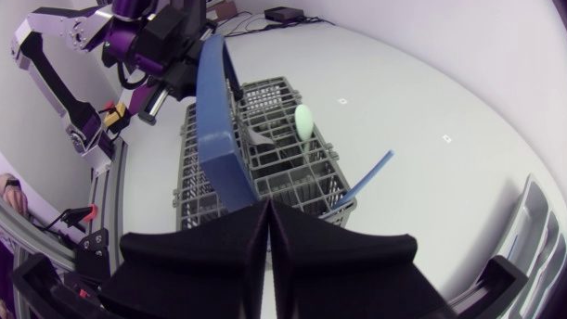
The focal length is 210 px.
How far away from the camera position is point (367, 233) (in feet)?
0.81

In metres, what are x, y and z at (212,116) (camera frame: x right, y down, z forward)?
(-0.030, -0.018, 0.084)

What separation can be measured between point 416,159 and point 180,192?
34.2cm

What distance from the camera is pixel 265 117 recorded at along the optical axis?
23.6 centimetres

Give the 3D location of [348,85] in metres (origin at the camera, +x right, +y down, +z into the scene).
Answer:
(0.154, -0.171, 0.457)

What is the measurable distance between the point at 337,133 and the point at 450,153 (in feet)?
0.74

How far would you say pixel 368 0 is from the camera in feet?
1.81

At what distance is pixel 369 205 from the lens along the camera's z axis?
273mm

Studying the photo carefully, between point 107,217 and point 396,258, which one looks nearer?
point 396,258

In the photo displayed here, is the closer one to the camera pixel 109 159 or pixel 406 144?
pixel 406 144

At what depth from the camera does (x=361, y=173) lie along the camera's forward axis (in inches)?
12.08

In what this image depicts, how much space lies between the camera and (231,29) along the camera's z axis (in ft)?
3.24

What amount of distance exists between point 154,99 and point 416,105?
0.48 m

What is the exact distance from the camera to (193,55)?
211mm

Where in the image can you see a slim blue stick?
[368, 178]

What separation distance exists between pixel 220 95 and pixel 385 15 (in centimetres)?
74.5

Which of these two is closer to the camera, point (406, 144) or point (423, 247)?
point (423, 247)

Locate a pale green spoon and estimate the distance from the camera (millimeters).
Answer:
[302,118], 186 millimeters

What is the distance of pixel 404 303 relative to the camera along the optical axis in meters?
0.03
